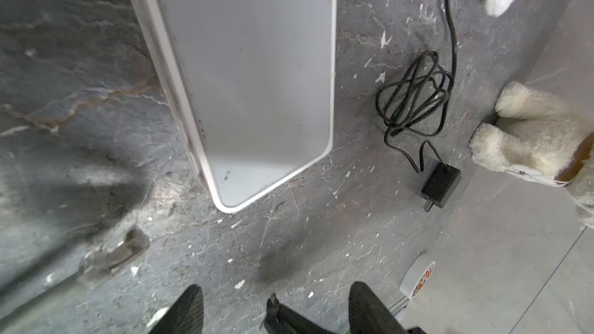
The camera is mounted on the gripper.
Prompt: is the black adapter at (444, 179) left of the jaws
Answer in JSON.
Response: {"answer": false}

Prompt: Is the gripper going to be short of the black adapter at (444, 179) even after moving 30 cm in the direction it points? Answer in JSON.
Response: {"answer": false}

